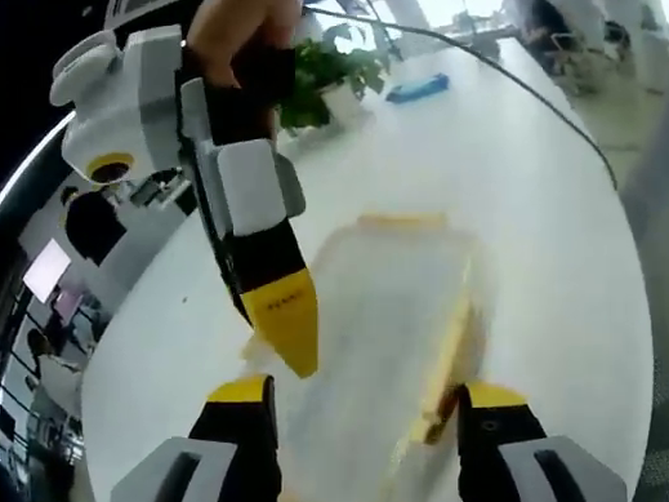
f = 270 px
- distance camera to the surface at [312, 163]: 59.8 centimeters
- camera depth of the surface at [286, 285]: 9.9 centimeters
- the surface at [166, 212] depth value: 222.4 centimeters
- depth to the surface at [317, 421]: 17.5 centimeters
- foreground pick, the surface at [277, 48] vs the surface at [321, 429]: the surface at [277, 48]
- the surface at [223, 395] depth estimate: 8.7 centimeters
